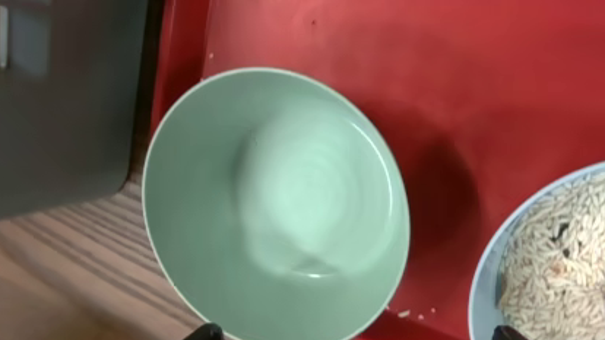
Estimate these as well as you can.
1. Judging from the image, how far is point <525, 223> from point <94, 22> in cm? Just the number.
21.2
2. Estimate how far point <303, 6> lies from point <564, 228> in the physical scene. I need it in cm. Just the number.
14.9
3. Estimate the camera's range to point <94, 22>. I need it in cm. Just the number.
22.9
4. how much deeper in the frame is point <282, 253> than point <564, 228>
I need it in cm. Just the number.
6.3
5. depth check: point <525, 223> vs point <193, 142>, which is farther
point <193, 142>
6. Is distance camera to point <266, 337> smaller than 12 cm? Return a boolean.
False
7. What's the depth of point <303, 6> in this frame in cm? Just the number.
21.9
